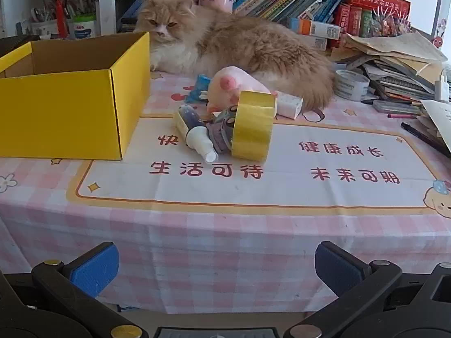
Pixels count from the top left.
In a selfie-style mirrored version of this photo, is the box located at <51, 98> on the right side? Yes.
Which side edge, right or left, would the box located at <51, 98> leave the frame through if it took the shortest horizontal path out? Left.
